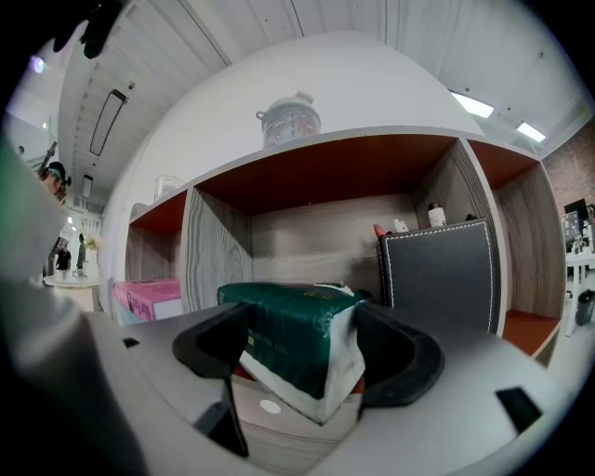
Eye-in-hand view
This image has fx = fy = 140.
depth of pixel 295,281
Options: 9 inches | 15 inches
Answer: 9 inches
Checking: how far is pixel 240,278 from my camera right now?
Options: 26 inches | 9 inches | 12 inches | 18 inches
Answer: 9 inches
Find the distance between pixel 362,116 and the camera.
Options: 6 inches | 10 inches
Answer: 10 inches
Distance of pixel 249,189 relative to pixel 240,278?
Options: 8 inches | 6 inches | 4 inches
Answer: 6 inches
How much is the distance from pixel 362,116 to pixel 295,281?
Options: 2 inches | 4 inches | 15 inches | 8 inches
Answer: 15 inches
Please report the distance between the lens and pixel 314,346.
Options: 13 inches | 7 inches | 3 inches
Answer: 3 inches
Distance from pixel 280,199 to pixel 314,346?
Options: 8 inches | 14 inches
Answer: 8 inches
